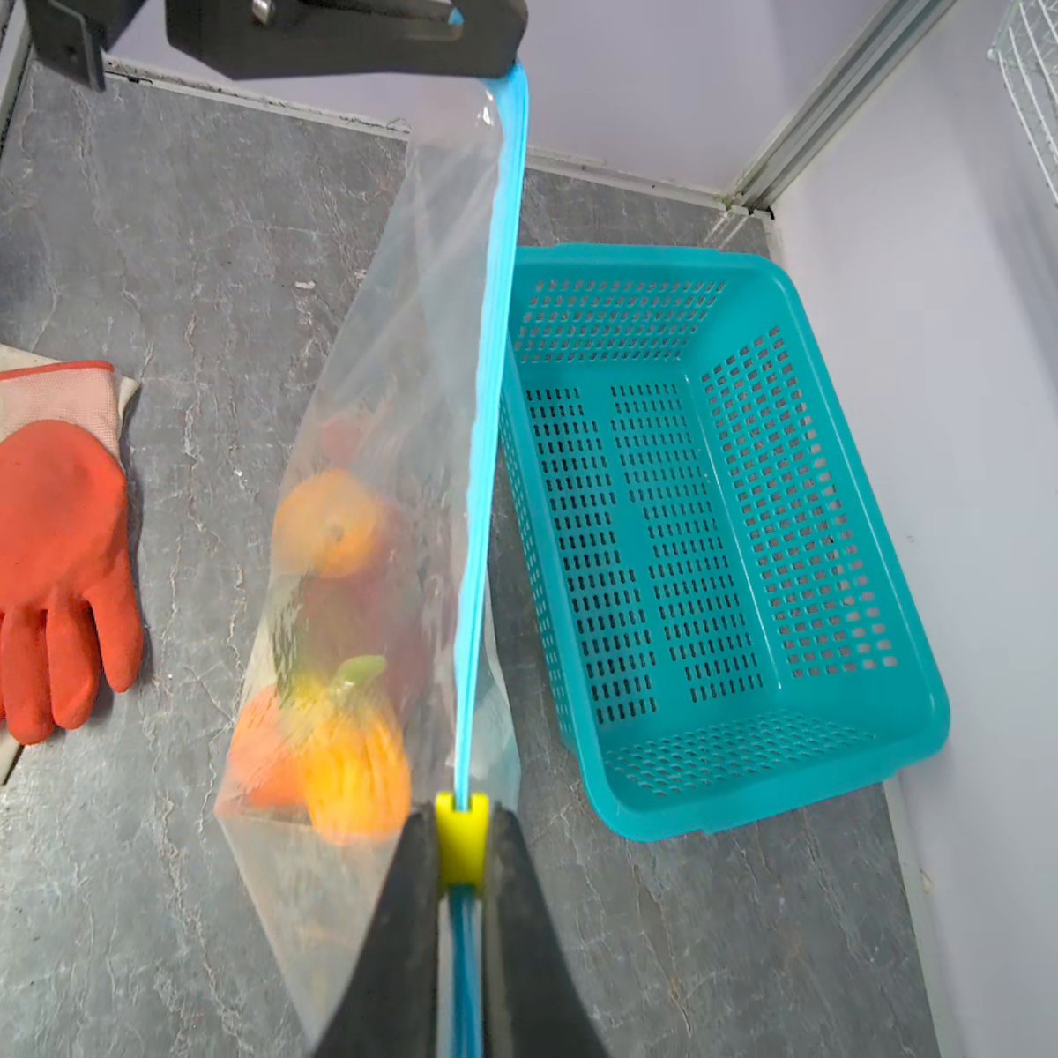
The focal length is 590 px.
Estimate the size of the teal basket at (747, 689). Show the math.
Physical size ≈ 35.9 cm
Edge pixels: (598, 246), (786, 810)
Apparent size = sqrt((786 - 598)^2 + (810 - 246)^2) = 595 px
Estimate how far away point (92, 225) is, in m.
0.450
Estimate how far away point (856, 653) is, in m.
0.422
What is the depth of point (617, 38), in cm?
53.4
